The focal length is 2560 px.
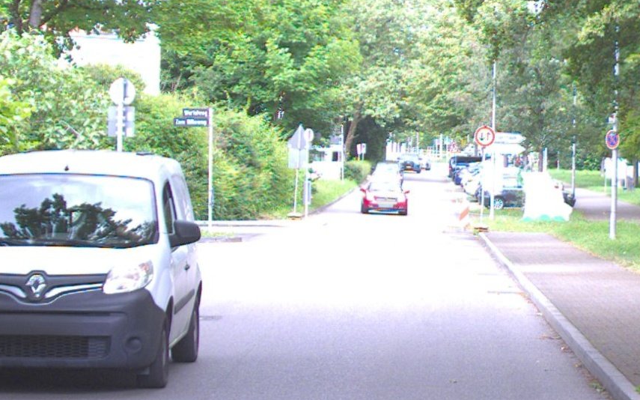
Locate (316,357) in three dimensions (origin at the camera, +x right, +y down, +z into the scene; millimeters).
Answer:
(-33, 1402, 23014)

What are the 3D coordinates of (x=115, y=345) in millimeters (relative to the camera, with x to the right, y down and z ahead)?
(-1531, 1089, 19365)

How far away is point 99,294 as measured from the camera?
62.8 feet

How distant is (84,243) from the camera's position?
1997 cm

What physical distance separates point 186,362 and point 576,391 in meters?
2.99

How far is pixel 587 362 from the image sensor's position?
22.7m

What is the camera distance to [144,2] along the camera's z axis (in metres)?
60.8

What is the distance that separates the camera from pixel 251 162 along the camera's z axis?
253ft

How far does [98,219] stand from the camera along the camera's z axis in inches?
857

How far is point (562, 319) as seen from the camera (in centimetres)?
2944

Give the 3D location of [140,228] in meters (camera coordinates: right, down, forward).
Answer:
(-1.49, 0.23, 21.36)

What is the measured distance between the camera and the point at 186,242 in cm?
2002

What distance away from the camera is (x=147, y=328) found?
1918 cm
